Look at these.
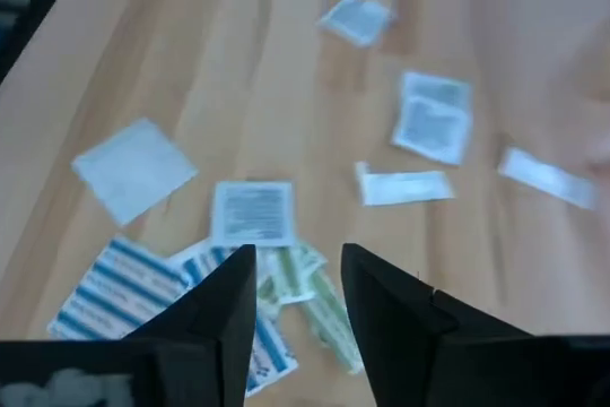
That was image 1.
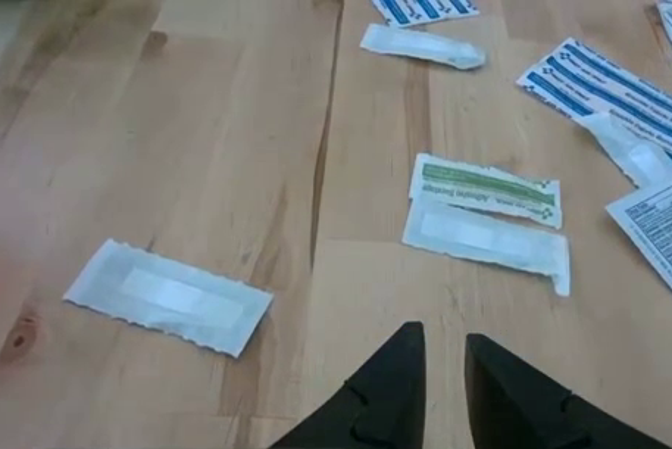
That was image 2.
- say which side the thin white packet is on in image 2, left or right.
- Left
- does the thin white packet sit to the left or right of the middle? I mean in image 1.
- Right
